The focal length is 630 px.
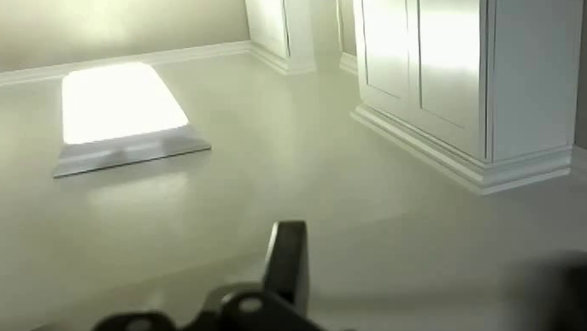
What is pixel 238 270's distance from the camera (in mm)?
1505

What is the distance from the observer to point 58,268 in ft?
5.312

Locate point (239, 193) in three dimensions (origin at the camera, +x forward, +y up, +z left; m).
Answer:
(1.957, -0.088, 0.162)

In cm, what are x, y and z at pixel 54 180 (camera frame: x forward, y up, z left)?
(226.3, -5.5, 81.4)

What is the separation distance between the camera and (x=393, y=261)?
1.406 metres

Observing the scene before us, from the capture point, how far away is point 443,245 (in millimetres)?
1449

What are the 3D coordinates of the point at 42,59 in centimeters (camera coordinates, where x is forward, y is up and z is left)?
(389.9, 61.8, 145.8)

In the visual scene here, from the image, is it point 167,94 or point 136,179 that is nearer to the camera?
point 136,179

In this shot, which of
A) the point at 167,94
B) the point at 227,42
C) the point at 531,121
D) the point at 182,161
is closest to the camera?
the point at 531,121

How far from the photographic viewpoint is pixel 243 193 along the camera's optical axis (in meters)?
1.953

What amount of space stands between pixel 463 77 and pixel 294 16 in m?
1.850

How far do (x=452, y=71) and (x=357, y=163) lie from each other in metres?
0.455

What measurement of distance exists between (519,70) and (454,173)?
1.168ft

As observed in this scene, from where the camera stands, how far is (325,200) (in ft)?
5.973

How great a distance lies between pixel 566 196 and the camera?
1.641 metres

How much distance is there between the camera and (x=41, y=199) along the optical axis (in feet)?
6.929

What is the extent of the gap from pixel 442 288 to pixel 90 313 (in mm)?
759

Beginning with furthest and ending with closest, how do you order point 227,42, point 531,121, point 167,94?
point 227,42 → point 167,94 → point 531,121

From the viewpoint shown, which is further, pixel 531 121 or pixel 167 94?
pixel 167 94

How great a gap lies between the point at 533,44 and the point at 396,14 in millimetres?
547

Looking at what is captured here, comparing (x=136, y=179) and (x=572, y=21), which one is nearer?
(x=572, y=21)

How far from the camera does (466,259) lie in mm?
1373

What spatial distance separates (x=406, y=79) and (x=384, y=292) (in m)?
1.007
